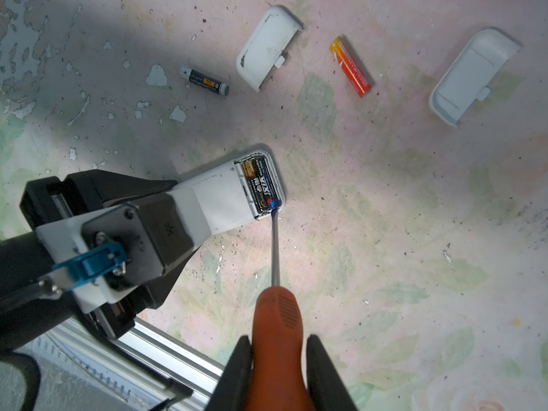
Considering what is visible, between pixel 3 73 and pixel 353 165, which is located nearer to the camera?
pixel 353 165

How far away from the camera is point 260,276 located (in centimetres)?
23.6

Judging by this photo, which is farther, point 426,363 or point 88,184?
point 426,363

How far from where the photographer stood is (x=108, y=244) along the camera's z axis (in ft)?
0.296

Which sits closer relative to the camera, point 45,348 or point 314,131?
point 314,131

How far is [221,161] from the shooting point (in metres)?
0.220

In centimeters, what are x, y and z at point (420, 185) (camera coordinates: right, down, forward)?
(12.1, -1.5, 19.2)

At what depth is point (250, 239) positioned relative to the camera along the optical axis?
0.230 metres

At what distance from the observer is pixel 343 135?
195 millimetres

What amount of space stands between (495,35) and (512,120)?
57 millimetres

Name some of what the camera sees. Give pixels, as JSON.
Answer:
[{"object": "screwdriver", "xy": [275, 249]}]

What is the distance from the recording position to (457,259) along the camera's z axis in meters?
0.197

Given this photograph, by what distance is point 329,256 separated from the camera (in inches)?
8.56

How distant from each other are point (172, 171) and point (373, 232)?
0.198 m

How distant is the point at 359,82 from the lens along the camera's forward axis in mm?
178

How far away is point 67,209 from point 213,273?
0.137 metres

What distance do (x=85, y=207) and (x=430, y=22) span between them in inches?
10.33

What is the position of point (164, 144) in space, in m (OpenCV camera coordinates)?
(-0.106, -0.054, 0.228)
